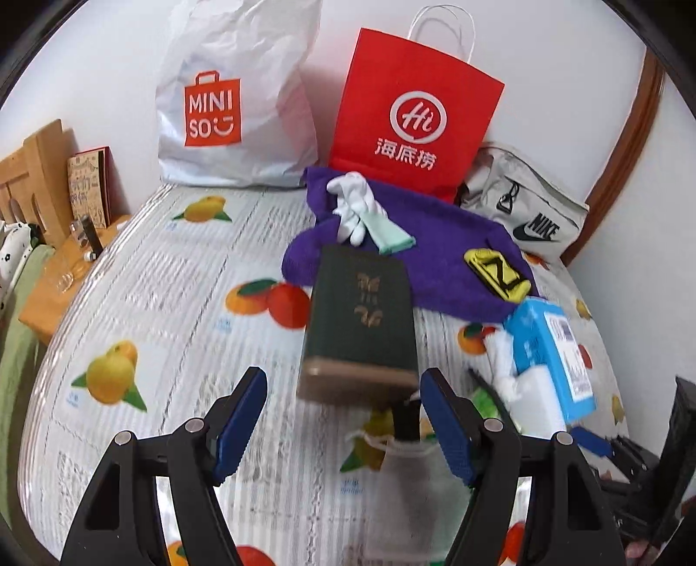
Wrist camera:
Q: Find the real distance, not the image one, between the spot at pixel x=477, y=396 and the spot at pixel x=145, y=176. No need to be exact. Answer in a sentence.
A: In the real scene, the spot at pixel x=477, y=396 and the spot at pixel x=145, y=176 are separated by 752mm, point to point.
Q: What's the distance between the spot at pixel x=131, y=348 and the spot at pixel x=149, y=233? No need to be exact. Answer in a sentence.
A: Taking depth into account, the spot at pixel x=131, y=348 and the spot at pixel x=149, y=233 are 163mm apart.
Q: What's farther from the viewpoint: the spot at pixel x=251, y=179 or the spot at pixel x=145, y=176? Answer in a sentence.
A: Ranking the spot at pixel x=251, y=179 and the spot at pixel x=145, y=176 by depth, the farther comes out as the spot at pixel x=145, y=176.
Q: Checking: how far is the spot at pixel x=131, y=348 from my camera right now? No need to be exact. Answer in a sentence.
A: By my estimate, the spot at pixel x=131, y=348 is 181mm from the camera.
Q: Give me the direct distance from the spot at pixel x=443, y=320 to the spot at pixel x=251, y=179. No need to be exact. Answer in a sentence.
A: A string stretched from the spot at pixel x=443, y=320 to the spot at pixel x=251, y=179 would measure 313mm.
Q: For this image, determine the depth of the spot at pixel x=149, y=233. No need to be exact. Answer in a sentence.
A: The distance between the lens and the spot at pixel x=149, y=233 is 265mm.
Q: Along the viewing direction, how far away is the spot at pixel x=443, y=320? No need to be exact. Answer in a sentence.
A: Relative to the camera, the spot at pixel x=443, y=320 sits at a depth of 289mm.
